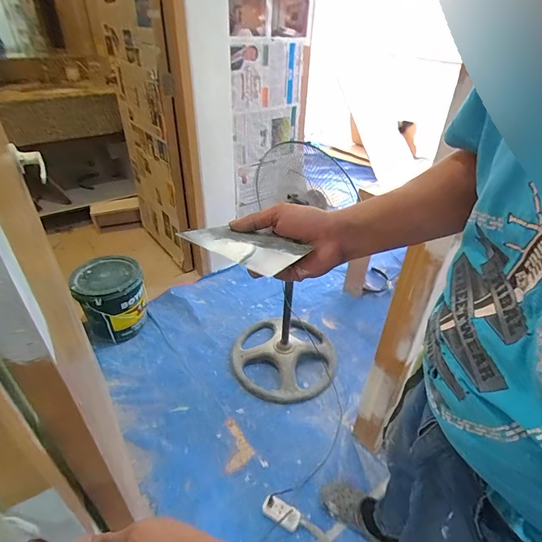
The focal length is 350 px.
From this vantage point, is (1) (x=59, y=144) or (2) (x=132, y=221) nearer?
(1) (x=59, y=144)

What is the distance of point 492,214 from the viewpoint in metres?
0.30

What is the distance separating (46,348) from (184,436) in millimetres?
1066

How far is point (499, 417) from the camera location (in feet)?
0.98

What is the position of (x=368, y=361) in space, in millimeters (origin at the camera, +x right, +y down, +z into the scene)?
(471, 433, 1695)

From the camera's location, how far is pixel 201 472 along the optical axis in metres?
1.23

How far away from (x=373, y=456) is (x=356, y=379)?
34.3 centimetres

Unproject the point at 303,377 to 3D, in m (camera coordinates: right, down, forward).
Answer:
(0.141, 0.460, 1.518)

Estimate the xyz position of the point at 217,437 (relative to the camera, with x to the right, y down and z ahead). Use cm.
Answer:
(-20.2, 63.0, 133.1)

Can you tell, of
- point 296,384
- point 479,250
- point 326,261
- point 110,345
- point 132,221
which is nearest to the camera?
point 479,250

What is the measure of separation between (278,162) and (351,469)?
164.9 cm

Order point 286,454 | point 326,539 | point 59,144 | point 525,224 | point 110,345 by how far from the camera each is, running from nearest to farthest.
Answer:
point 525,224, point 326,539, point 286,454, point 110,345, point 59,144

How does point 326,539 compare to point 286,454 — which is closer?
point 326,539

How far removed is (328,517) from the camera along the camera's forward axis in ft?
3.71

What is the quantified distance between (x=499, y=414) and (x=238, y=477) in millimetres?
1142

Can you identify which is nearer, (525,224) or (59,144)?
(525,224)

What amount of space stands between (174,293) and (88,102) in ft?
4.34

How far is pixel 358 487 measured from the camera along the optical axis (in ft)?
3.87

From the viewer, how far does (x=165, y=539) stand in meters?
0.34

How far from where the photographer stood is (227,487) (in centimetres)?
119.4

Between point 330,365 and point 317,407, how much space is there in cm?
22.6

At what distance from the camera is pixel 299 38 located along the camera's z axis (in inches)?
74.15

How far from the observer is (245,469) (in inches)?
49.13
